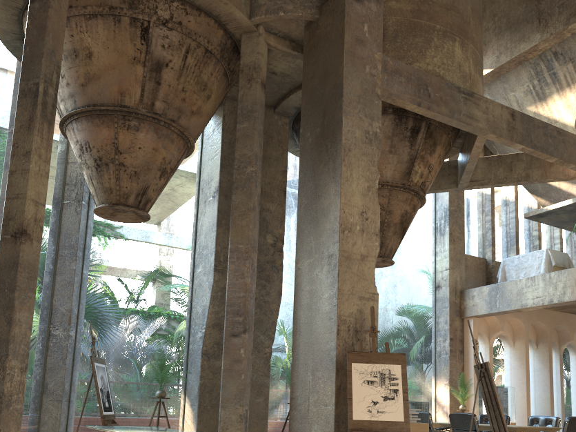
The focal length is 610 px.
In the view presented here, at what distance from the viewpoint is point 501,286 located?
46.8 ft

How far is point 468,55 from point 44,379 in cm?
944

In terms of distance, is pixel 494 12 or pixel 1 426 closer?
pixel 1 426

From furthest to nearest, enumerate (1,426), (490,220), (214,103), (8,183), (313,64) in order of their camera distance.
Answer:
(490,220)
(214,103)
(313,64)
(8,183)
(1,426)

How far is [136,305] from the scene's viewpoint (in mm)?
47386

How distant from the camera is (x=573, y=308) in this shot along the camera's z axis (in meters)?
16.1

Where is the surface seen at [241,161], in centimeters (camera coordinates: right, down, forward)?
(-66, -76, 892)

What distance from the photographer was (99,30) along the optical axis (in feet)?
28.7

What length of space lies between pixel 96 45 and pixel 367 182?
4.13 meters

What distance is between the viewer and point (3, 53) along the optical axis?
24995mm

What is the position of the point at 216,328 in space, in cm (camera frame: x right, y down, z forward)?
(-123, 194, 1037)

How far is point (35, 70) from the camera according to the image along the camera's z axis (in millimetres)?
7694

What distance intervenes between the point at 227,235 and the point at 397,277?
48.7 metres

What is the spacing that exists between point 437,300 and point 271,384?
32.2 metres

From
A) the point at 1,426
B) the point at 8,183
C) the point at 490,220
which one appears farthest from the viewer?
the point at 490,220

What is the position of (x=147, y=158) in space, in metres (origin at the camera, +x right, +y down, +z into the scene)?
(-2.02, -0.81, 9.10)

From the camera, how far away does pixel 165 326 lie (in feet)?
151

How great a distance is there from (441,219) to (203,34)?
29.7 feet

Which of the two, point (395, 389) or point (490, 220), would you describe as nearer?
point (395, 389)

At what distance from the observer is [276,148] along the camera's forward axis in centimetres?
1168

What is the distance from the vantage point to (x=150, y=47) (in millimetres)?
8843

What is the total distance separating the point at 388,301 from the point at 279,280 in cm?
4874

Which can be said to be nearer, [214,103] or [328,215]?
[328,215]
